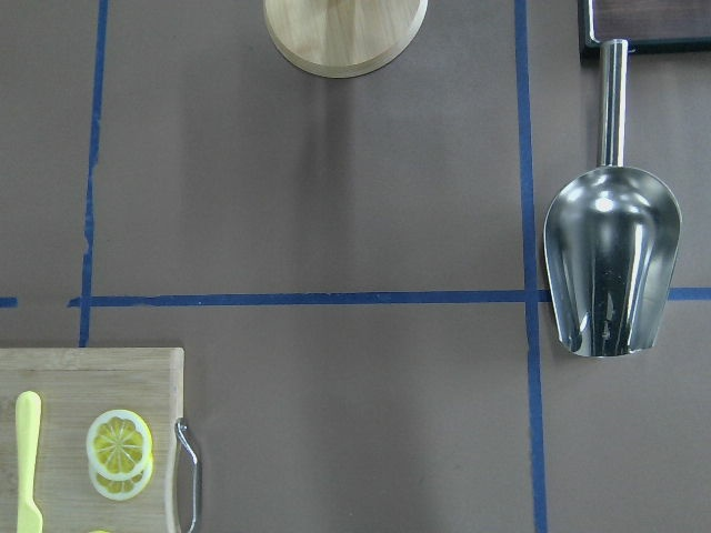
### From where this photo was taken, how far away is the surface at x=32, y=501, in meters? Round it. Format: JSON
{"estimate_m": 0.45}

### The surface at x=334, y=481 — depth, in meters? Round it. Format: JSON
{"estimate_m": 0.43}

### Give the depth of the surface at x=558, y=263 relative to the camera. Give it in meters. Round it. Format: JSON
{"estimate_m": 0.40}

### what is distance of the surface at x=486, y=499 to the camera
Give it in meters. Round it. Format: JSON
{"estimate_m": 0.41}

